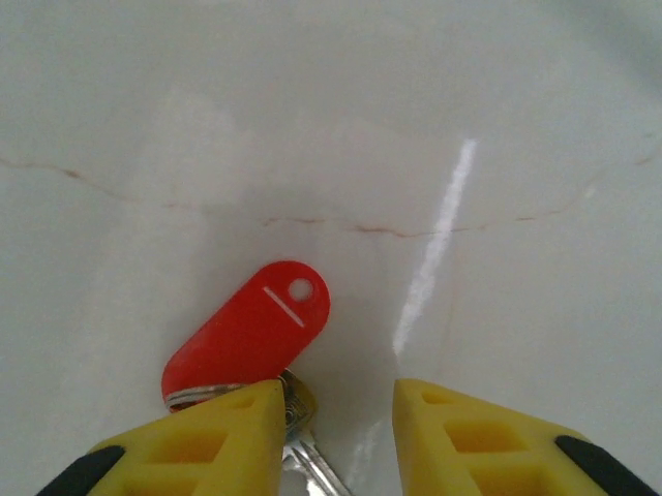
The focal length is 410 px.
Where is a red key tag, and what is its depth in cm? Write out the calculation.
Position in the image: (276, 314)
Edges: (206, 385), (317, 274)
Apparent span = sqrt((317 - 206)^2 + (385 - 274)^2) = 157 px
True span: about 3.8 cm
Distance from the camera = focal length * true span / apparent span = 410 * 3.8 / 157 = 9.9 cm
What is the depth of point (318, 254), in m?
0.11
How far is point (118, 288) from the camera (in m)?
0.10
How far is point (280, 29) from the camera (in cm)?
10.2
